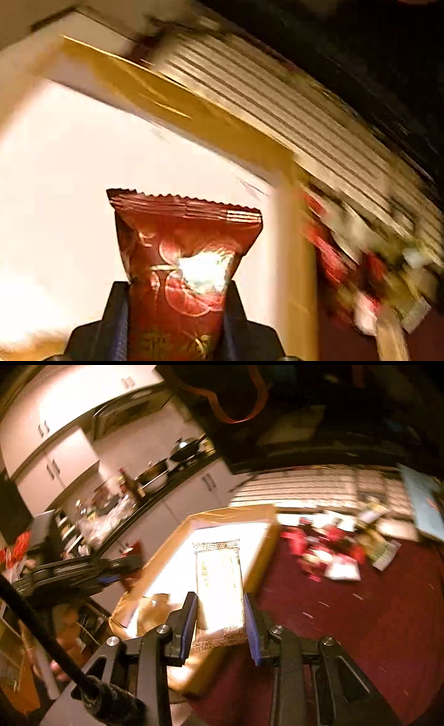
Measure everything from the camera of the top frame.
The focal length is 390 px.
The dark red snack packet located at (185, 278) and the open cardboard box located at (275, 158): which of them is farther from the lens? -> the open cardboard box
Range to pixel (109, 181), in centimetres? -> 25.9 centimetres
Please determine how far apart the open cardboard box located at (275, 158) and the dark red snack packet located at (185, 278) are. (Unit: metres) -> 0.247 metres
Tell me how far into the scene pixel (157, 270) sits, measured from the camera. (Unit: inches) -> 4.0 inches
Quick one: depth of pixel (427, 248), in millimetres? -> 417 millimetres
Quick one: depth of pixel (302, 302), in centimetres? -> 23.8 centimetres
